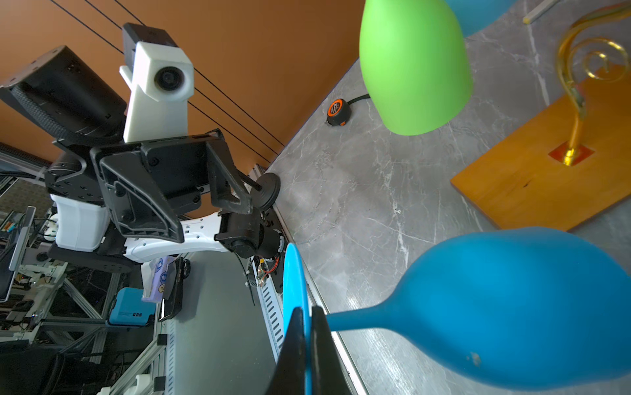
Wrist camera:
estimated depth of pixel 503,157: 11.5 in
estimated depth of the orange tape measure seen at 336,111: 20.9 in
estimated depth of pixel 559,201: 9.6 in
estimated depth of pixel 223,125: 25.0 in
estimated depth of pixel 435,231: 12.9 in
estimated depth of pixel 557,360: 3.7 in
